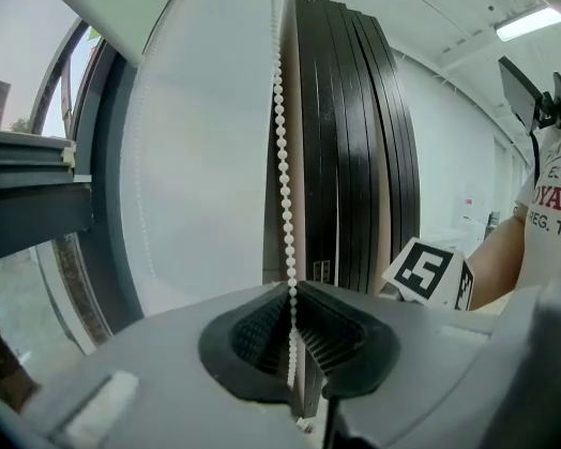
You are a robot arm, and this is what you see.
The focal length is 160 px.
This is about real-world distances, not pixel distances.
(1) Tell me how far it is between point (349,205) and point (425,109).
Solution: 199.6 cm
(2) Tell me how far it is between point (353,167) and point (425,161).
Solution: 165.8 cm
(3) Tell me how far it is between point (317,239) and point (424,110).
Solution: 213.0 cm
(4) Along the viewing direction, how far away is point (317,239)?
Solution: 29.9 cm
(5) Work out how far point (176,90) is from the camera's viewpoint.
Solution: 18.6 cm
(6) Which one is closer up, point (425,109) or point (353,167)?
Solution: point (353,167)
(7) I want the one farther from the camera, point (425,161) or point (349,205).
Solution: point (425,161)
(8) Tell me how far into the scene point (424,110) sits, measured from the camera.
Solution: 112.7 cm
